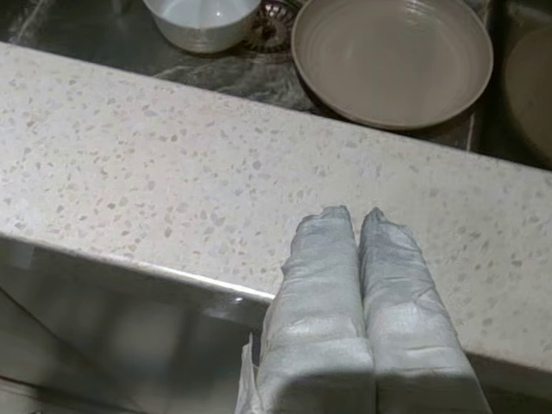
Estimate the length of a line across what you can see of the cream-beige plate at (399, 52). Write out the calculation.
True span ≈ 19.6 cm
Edge pixels: (292, 52), (492, 52)
Span in pixels = 492 - 292 = 200 px
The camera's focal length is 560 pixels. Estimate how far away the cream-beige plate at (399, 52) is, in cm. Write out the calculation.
Distance = focal length · true span / span in pixels = 560 · 19.6 / 200 = 54.9 cm
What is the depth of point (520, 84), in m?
0.485
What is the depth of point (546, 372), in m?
0.233
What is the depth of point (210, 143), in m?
0.263
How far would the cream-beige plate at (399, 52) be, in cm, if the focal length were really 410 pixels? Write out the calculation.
Distance = focal length · true span / span in pixels = 410 · 19.6 / 200 = 40.2 cm
